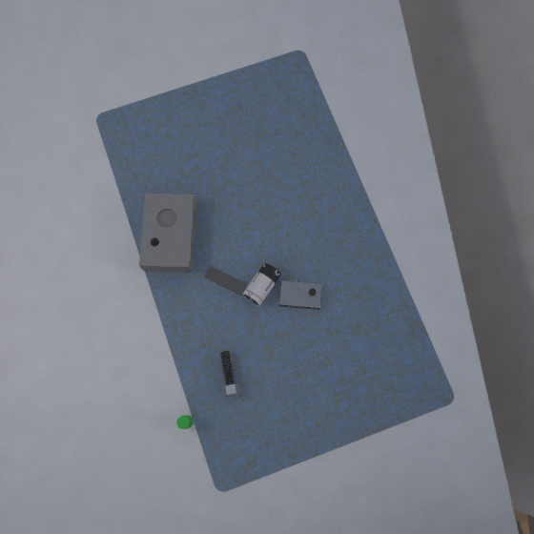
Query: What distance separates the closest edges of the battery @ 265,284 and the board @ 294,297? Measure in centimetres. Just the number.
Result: 0.5
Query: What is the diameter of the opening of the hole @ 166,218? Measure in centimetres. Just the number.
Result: 3.2
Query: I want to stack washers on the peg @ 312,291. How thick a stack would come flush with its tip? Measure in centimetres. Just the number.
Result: 0.8
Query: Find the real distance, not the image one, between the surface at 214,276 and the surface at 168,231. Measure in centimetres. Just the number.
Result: 10.2
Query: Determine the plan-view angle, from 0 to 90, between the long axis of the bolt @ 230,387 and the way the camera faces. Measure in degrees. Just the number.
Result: 12
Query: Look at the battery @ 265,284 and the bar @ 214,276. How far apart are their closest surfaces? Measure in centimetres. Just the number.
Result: 0.8
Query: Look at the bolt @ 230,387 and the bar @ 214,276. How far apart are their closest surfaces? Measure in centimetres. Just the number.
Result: 9.0
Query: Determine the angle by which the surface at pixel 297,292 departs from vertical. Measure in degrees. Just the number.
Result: 90
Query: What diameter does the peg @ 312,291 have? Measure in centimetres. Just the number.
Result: 1.1
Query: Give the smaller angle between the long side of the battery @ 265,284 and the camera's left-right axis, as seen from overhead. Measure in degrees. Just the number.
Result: 56
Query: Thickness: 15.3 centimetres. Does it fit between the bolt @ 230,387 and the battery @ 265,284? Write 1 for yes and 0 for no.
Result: 0
